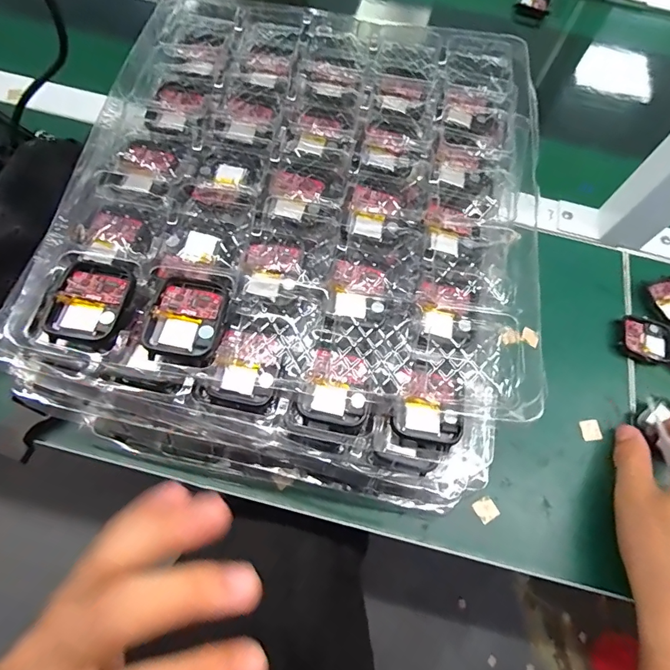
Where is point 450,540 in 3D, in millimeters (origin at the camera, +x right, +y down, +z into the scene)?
(81, 144, 294)

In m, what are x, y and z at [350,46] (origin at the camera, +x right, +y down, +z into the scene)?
(0.011, -0.206, 0.300)

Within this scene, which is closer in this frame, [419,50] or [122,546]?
[122,546]

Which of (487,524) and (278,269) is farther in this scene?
(487,524)

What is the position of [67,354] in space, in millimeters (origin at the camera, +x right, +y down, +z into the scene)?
(-138, 10, 216)

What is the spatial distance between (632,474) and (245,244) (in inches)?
11.92

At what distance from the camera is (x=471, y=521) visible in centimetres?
30.0

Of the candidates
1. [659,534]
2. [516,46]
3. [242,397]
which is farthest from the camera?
[516,46]

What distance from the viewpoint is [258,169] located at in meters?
0.262

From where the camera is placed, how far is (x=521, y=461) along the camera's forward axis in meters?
0.321

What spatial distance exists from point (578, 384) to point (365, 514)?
0.685 feet

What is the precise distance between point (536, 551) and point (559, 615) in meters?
0.825

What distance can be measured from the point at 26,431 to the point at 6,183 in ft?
0.578

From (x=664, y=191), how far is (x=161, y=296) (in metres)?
0.390

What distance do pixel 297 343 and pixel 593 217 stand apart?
0.351 meters

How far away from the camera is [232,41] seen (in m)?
0.296

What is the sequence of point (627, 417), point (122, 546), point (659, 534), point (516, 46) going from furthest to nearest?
point (627, 417)
point (516, 46)
point (659, 534)
point (122, 546)

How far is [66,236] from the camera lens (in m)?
0.230

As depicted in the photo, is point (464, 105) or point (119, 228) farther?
point (464, 105)

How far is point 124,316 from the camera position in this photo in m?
0.213

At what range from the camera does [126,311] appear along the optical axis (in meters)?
0.214

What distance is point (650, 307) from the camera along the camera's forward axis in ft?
1.238

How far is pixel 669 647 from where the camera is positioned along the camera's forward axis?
0.780ft
